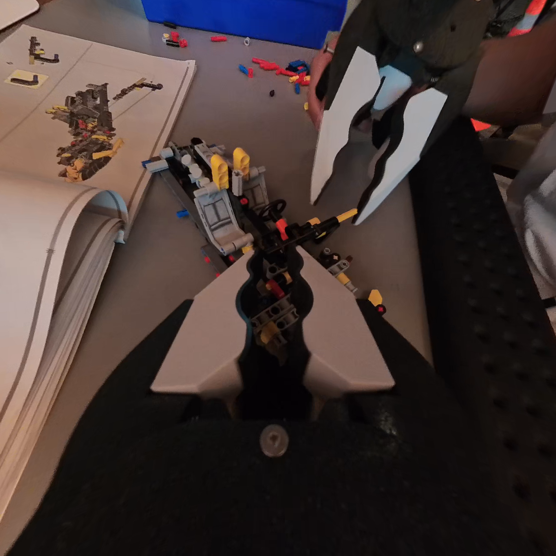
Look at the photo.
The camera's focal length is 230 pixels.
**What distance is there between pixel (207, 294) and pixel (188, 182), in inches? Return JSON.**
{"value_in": 5}

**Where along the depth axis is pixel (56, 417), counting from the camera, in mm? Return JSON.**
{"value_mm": 125}

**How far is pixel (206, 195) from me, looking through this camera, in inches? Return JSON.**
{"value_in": 6}

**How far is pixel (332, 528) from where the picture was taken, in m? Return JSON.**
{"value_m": 0.04}

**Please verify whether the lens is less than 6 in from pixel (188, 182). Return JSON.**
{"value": false}

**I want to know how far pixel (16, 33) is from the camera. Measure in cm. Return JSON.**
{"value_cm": 26}

